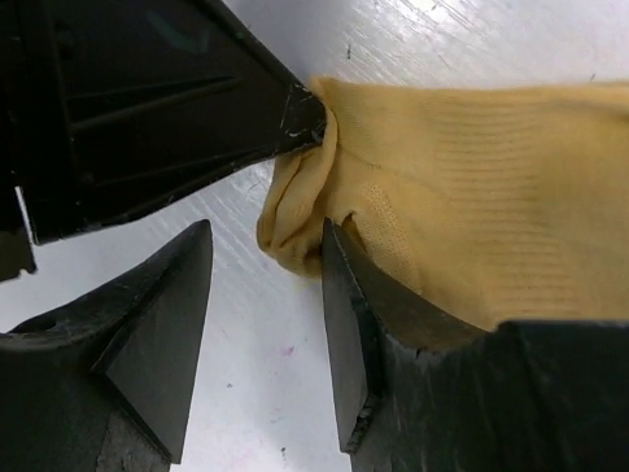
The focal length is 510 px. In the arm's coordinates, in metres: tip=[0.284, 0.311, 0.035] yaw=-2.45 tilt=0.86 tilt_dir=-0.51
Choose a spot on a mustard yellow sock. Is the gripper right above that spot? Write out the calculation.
Mustard yellow sock: at (510, 204)
Where the gripper would land: (280, 228)
Offset right in the image ~ 0.066 m
Offset up in the image ~ 0.010 m
Image right, in the arm's axes = (cos(yaw), sin(yaw)) = (cos(-2.45), sin(-2.45)) = (-0.770, -0.638)
Image up, in the arm's axes = (-sin(yaw), cos(yaw)) = (0.638, -0.770)
Move = offset right * image right + offset up * image up = 0.066 * (-0.770, -0.638) + 0.010 * (0.638, -0.770) = (-0.044, -0.050) m
Target = tip + move = (0.284, 0.311) + (-0.044, -0.050) = (0.240, 0.261) m
Length of the move = sqrt((-0.044)**2 + (-0.050)**2) = 0.067 m
Lined up (within 0.02 m)? 0.067 >= 0.02, so no
